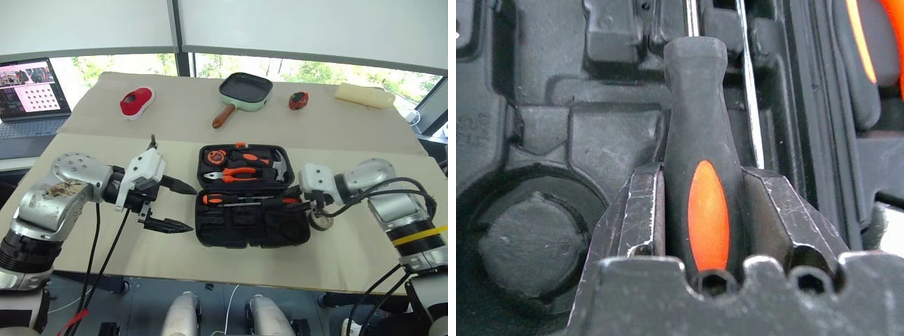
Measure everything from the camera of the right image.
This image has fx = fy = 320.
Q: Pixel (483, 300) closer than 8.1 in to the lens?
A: Yes
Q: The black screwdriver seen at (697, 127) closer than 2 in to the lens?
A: No
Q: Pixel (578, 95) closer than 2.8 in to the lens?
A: No
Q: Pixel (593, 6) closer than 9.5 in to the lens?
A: Yes
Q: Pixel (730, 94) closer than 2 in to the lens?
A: No
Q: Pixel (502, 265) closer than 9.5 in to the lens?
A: Yes
